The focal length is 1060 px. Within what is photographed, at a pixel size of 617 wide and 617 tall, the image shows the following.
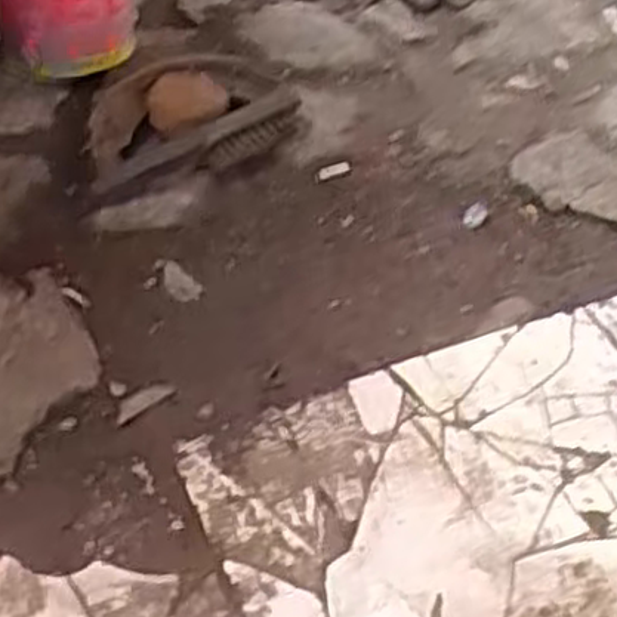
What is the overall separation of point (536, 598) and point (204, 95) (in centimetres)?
62.2

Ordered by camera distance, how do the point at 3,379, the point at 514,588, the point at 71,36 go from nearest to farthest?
the point at 514,588
the point at 3,379
the point at 71,36

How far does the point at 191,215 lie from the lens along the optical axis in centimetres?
103.7

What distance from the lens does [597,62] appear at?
1218 millimetres

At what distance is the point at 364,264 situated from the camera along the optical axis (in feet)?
3.282

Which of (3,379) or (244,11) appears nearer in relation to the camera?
(3,379)

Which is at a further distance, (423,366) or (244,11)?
(244,11)

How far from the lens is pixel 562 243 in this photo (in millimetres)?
1007

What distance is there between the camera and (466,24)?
1253 millimetres

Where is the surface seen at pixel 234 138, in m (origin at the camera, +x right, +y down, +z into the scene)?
(-0.073, -0.169, 1.055)

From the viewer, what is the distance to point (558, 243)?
100.7 cm

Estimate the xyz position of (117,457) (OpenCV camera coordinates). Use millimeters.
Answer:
(-151, 118, 840)

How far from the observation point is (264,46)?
115.4 cm

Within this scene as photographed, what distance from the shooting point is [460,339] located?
0.928 metres

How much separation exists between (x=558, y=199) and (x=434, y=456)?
32.3 cm

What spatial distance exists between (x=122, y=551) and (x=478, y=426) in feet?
0.988

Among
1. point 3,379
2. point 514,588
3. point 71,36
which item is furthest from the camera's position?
point 71,36

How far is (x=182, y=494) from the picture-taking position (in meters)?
0.819

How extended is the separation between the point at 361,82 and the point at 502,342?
0.394 m

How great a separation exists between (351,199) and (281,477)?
0.343 meters

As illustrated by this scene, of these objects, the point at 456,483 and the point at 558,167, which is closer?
the point at 456,483

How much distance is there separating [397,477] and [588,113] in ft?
1.656

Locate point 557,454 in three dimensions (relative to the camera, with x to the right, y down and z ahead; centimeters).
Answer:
(19.9, 11.7, 85.3)
